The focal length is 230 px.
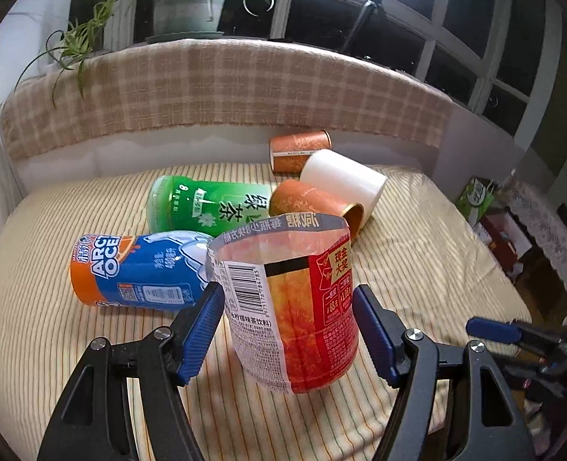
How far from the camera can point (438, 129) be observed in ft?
1.348

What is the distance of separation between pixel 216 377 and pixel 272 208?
0.561 ft

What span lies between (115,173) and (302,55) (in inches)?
14.15

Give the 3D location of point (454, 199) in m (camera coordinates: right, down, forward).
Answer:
(0.601, -0.107, 0.662)

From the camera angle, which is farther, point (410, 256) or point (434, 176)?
point (434, 176)

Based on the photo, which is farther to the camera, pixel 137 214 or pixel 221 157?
pixel 221 157

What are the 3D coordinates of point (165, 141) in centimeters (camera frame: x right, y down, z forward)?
(-18.8, -14.1, 31.8)

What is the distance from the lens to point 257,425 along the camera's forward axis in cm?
12.8

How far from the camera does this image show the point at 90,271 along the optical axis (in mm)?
132

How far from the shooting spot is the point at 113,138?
0.282 m

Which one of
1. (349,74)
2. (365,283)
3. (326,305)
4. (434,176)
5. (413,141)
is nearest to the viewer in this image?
(326,305)

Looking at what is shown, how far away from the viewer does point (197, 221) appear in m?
0.206

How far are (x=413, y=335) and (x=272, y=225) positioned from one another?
0.077 meters

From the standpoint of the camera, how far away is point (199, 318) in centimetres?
8.5

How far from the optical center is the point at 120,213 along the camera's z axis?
9.81 inches

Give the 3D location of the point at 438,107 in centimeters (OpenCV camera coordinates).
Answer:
(33.7, -26.6, 37.4)

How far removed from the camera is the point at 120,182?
0.957ft

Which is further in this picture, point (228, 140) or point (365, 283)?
point (228, 140)

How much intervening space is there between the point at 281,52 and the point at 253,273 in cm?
31.8

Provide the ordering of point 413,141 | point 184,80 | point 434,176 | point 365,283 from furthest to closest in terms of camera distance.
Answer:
1. point 434,176
2. point 413,141
3. point 184,80
4. point 365,283

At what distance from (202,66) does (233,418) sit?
391 millimetres

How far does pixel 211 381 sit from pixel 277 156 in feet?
0.936

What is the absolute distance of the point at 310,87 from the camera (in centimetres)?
31.2
